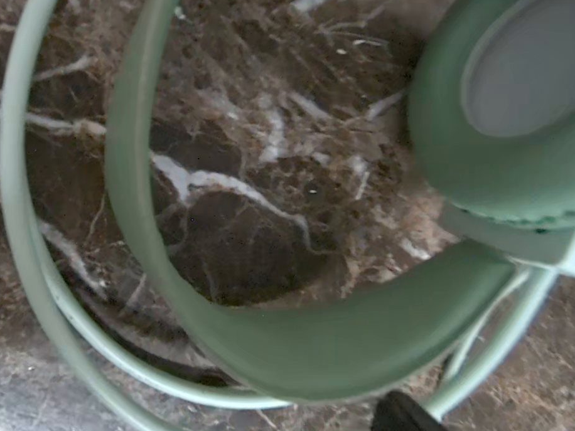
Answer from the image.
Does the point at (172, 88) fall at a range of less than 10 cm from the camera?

no

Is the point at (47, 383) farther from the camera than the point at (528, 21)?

no

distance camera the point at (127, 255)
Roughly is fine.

14 cm

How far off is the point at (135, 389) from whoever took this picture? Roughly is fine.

15 cm

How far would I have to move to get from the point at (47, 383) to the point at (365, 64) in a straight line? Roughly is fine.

17 cm

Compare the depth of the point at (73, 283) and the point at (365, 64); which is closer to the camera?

the point at (73, 283)

